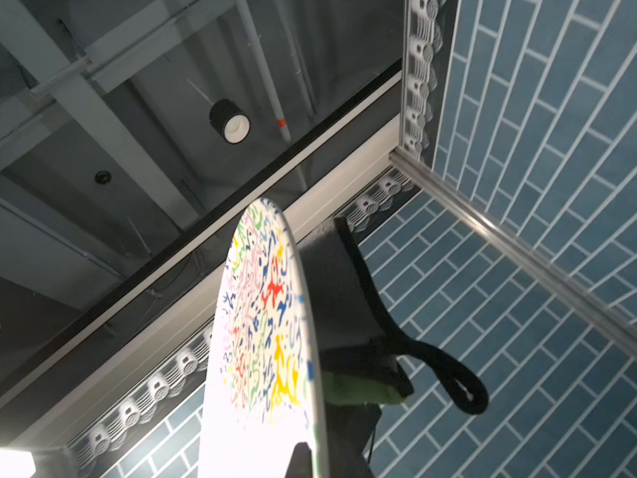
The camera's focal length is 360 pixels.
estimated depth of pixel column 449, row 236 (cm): 81.0
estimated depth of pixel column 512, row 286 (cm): 75.1
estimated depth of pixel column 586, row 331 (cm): 69.7
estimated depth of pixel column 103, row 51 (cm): 157.3
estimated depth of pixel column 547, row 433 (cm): 63.6
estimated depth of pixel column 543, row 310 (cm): 72.3
